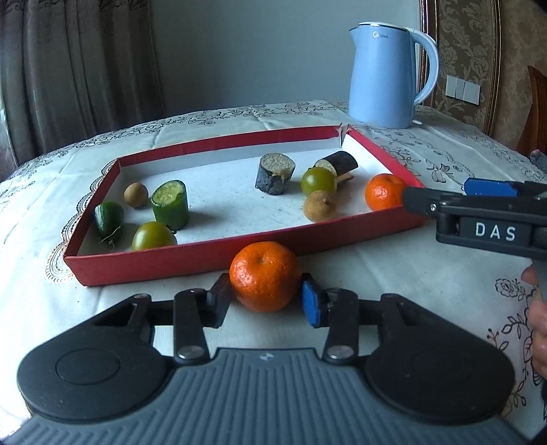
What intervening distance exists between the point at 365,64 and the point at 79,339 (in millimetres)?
582

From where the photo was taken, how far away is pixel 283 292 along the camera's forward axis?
0.435ft

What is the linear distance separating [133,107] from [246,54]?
590mm

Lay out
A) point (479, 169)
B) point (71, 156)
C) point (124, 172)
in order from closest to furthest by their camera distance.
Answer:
point (124, 172) → point (479, 169) → point (71, 156)

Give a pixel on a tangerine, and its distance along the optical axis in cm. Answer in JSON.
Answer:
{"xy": [385, 191], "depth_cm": 20.9}

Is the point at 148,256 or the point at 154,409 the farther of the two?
the point at 148,256

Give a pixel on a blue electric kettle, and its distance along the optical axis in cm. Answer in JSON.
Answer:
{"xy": [386, 75], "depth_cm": 41.8}

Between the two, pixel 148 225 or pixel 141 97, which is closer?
pixel 148 225

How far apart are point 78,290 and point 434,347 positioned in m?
0.23

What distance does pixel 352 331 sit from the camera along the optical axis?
6.9cm

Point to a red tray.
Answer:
(239,244)

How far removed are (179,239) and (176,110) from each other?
1216 millimetres

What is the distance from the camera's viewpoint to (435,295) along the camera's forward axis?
0.15m

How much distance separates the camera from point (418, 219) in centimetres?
20.3

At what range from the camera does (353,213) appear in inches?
9.15

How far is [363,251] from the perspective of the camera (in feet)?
0.63

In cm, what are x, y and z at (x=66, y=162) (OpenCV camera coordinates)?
(-41.4, -11.3, 39.9)

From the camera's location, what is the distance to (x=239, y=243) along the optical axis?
0.16m

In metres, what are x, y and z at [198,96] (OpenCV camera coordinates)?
(-0.338, -0.601, 1.142)

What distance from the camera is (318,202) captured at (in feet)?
0.68
